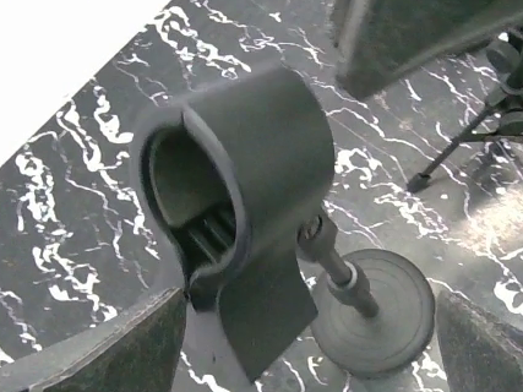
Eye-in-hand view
Measured left/right from the fingertips, the stand at column 371, row 327 sits 5.0 cm right.
For the fingers to line up with the small tripod at column 518, row 97, the hand should shift 14.8 cm right.
